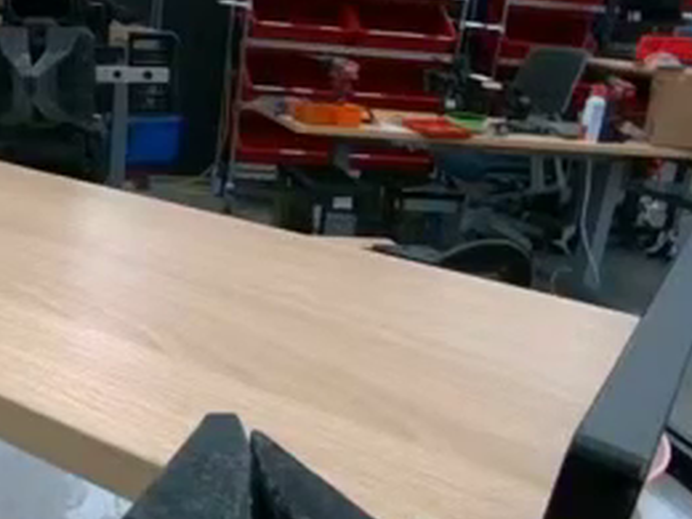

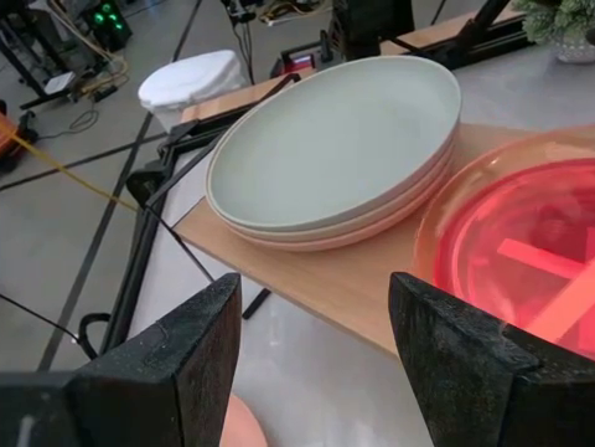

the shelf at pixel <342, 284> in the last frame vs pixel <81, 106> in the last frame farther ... Pixel <81, 106> in the last frame
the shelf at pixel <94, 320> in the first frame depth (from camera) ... 9.2 inches
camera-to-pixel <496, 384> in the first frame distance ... 9.4 inches
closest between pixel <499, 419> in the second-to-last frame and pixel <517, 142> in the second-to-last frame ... Pixel <499, 419> in the second-to-last frame
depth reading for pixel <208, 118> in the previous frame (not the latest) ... 161.8 inches
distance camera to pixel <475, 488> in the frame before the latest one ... 7.2 inches
